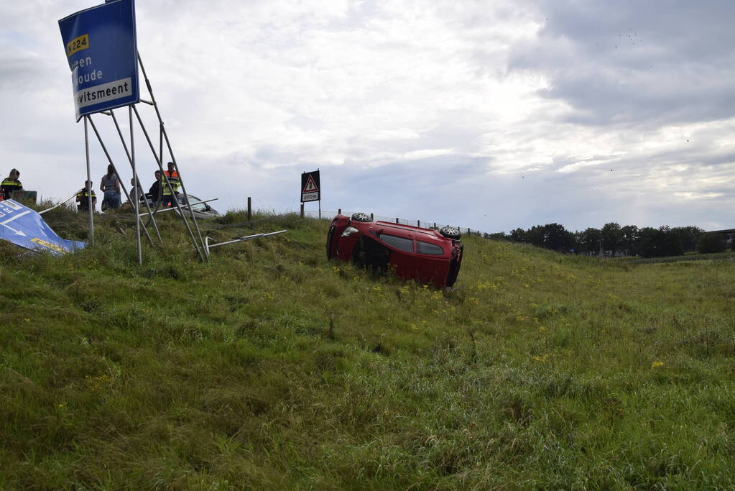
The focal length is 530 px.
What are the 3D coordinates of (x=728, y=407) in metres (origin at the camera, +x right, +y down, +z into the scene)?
(3.79, 1.69, 5.60)

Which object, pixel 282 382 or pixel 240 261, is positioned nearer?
pixel 282 382

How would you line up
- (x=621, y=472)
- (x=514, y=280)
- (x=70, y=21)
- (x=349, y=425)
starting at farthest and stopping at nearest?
(x=514, y=280)
(x=70, y=21)
(x=349, y=425)
(x=621, y=472)

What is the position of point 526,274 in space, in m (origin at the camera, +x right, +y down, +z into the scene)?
(6.60, 1.19, 22.22)

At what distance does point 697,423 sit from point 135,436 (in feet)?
17.3

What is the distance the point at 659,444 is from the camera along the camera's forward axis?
4664mm

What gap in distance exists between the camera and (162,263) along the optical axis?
32.6 ft

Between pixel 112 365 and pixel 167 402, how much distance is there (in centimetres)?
89

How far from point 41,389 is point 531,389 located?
16.6ft

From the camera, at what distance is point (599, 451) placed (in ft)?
15.2

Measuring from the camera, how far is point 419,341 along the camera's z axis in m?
8.26

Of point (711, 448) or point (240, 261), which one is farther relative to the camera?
point (240, 261)

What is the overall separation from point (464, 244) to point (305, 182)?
10110 mm

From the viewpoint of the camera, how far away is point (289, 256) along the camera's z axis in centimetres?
1525

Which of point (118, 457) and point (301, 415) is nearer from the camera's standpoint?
point (118, 457)

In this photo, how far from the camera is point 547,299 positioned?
1478cm

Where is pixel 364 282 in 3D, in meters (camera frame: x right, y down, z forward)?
(-0.07, 0.88, 12.62)

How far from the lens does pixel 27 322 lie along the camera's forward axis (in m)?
6.34

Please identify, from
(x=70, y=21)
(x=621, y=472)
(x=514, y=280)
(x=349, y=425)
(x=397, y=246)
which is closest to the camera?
(x=621, y=472)

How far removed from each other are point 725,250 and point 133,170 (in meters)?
75.2

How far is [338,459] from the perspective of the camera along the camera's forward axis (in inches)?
175

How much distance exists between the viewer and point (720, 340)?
862 centimetres

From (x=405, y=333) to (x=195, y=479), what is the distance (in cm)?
515
